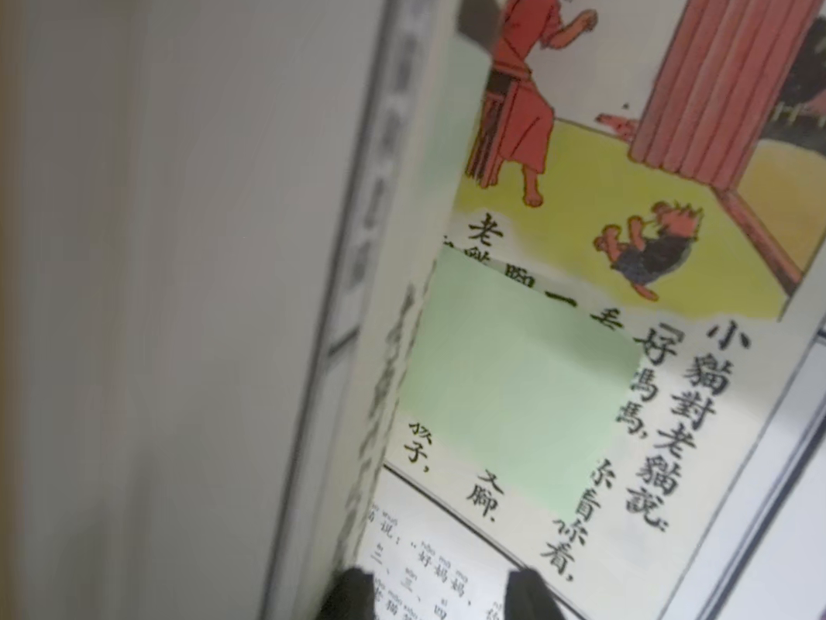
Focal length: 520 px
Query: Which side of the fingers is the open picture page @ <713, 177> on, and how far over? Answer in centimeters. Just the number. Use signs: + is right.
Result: +6.0
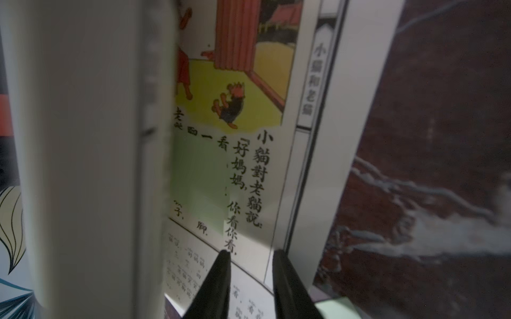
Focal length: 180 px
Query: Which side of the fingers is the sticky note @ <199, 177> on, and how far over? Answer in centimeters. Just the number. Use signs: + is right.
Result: -3.4
